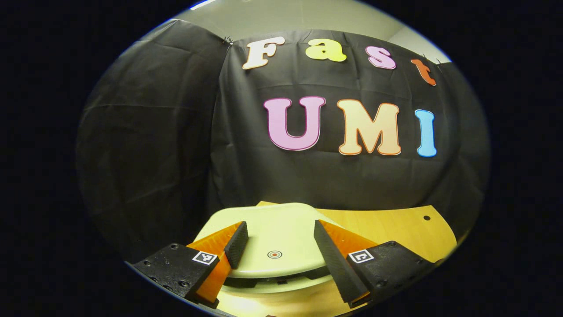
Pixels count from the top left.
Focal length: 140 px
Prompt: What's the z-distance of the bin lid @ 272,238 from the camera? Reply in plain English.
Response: The bin lid @ 272,238 sits about 147 millimetres away.

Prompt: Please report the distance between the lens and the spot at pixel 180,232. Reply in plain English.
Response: It's about 479 millimetres away.

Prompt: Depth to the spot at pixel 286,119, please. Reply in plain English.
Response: Looks like 656 millimetres.

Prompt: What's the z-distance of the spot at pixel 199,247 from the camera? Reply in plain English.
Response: Looks like 72 millimetres.

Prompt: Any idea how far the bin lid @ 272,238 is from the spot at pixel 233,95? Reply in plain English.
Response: Somewhere around 830 millimetres.

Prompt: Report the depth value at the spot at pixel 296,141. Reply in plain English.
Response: About 668 millimetres from the camera.

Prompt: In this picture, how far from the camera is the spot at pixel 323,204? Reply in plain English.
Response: Approximately 707 millimetres.

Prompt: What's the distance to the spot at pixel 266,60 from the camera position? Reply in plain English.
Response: It's roughly 607 millimetres from the lens.

